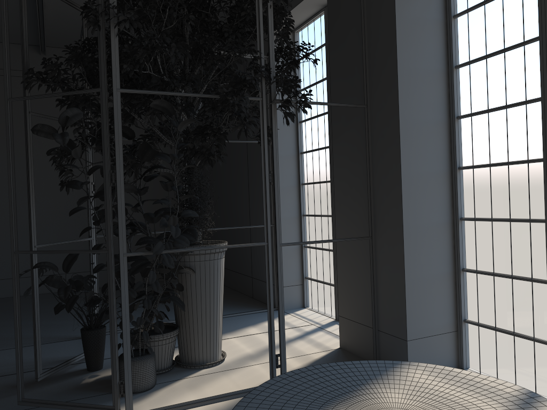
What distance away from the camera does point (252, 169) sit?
7032 millimetres

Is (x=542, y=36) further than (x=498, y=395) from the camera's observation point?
Yes

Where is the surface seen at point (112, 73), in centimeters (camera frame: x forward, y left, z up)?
(319, 108, 89)

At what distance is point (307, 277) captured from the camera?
20.9 feet

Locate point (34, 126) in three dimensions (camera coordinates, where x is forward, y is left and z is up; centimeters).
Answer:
(306, 154, 51)

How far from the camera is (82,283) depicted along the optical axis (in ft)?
11.0

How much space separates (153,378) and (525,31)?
3.82m

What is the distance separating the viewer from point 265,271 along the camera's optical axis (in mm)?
6745

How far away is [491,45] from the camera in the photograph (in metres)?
3.61

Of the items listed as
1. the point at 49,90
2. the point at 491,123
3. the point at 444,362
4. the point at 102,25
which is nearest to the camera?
the point at 102,25

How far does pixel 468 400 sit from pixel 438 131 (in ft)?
7.19

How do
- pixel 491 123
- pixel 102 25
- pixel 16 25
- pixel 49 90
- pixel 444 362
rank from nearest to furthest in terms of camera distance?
pixel 102 25, pixel 491 123, pixel 444 362, pixel 16 25, pixel 49 90

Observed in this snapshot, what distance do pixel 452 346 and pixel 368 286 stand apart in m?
0.84

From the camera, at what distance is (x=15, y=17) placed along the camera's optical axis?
23.0 feet

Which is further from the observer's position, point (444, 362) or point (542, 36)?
point (444, 362)

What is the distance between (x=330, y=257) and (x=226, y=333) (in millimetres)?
1550

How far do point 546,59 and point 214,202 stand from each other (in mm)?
6344

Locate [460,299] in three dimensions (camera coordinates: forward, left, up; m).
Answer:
(3.93, -1.55, -0.78)

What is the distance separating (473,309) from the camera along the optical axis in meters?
3.86

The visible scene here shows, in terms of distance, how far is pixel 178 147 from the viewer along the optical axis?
329 centimetres

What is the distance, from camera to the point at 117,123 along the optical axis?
10.5 ft

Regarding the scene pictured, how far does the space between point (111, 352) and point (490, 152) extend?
3137mm

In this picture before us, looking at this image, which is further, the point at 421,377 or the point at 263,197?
the point at 263,197
